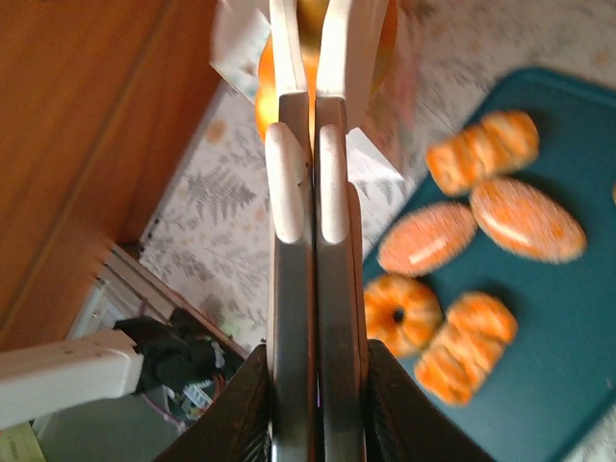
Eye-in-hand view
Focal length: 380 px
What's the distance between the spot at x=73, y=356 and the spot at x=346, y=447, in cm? 37.6 cm
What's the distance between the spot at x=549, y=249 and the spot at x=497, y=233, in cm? 4.7 cm
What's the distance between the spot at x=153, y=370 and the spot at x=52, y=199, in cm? 35.0 cm
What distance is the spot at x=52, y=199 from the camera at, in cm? 58.4 cm
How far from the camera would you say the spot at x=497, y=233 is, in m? 0.369 m
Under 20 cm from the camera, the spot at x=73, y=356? no
